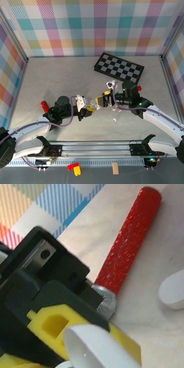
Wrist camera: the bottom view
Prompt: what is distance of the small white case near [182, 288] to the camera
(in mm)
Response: About 328 mm.

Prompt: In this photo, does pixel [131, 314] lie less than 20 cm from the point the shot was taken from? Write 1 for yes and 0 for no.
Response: 0

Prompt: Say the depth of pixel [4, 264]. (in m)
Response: About 0.162 m.

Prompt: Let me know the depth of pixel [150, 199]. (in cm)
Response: About 45.0 cm.

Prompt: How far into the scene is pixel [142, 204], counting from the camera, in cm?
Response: About 44.9 cm.

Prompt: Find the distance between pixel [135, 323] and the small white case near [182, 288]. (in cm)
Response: About 9.2 cm.

